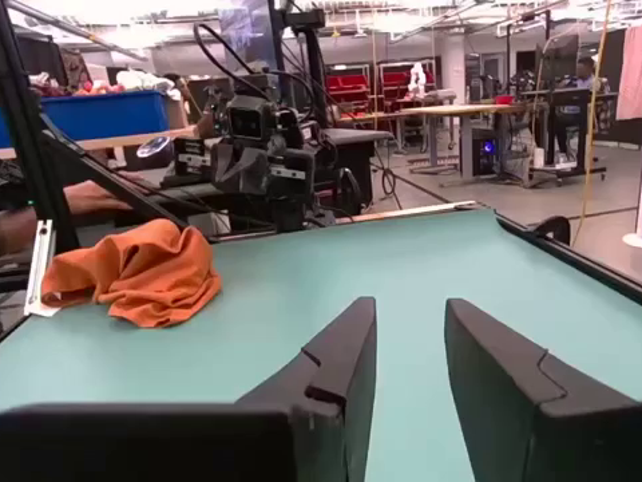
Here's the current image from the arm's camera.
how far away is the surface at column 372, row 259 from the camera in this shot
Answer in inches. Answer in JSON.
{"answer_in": 27.0}
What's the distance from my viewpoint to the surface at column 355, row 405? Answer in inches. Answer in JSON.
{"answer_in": 2.7}
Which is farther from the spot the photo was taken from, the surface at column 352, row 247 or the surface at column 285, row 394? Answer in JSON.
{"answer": "surface at column 352, row 247"}
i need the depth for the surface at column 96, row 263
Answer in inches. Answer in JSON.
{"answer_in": 25.3}
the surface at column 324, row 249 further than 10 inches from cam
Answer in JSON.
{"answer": true}
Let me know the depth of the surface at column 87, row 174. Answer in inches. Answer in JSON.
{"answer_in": 31.2}
